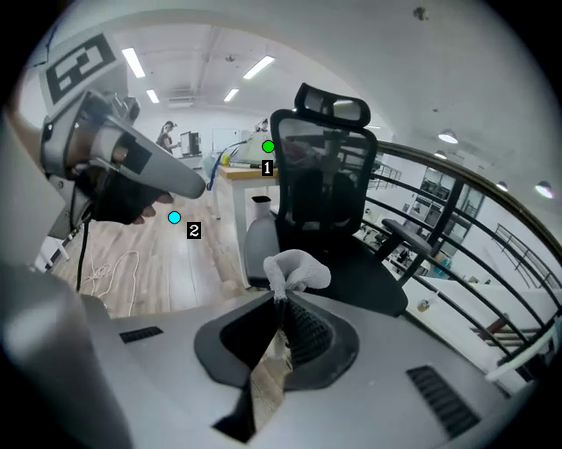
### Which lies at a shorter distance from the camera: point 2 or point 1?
point 1

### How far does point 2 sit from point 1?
175.7 centimeters

